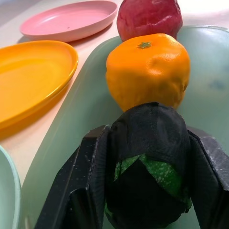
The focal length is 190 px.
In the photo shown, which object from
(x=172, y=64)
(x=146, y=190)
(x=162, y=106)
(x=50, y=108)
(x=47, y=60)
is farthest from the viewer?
(x=47, y=60)

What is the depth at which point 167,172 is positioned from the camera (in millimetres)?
68

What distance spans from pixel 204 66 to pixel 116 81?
0.393ft

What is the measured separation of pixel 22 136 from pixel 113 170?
0.13 metres

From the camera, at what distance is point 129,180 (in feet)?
0.23

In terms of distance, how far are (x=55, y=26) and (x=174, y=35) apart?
0.28 m

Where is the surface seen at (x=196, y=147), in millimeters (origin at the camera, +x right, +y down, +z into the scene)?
(33, 13, 74)

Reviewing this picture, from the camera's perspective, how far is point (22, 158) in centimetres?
15.7

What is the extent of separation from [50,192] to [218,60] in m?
0.21

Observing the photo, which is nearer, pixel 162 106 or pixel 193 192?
pixel 193 192

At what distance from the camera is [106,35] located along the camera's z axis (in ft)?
1.05

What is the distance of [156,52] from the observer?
127 mm

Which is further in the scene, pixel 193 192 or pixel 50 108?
pixel 50 108

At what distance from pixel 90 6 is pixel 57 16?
3.13 inches

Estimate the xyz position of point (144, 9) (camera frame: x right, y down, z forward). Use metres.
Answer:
(0.031, -0.108, 0.190)

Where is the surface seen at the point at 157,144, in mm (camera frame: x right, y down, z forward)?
(16, 12, 71)

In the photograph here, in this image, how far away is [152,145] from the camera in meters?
0.07

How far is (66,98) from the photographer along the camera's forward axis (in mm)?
205

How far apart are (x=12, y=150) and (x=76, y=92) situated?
3.30 inches

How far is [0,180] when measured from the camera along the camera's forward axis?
0.444ft

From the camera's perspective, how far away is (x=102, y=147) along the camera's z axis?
8.3 centimetres

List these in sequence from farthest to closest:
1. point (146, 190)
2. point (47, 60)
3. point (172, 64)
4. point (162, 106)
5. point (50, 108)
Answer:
point (47, 60), point (50, 108), point (172, 64), point (162, 106), point (146, 190)

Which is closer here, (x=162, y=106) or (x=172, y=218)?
(x=172, y=218)
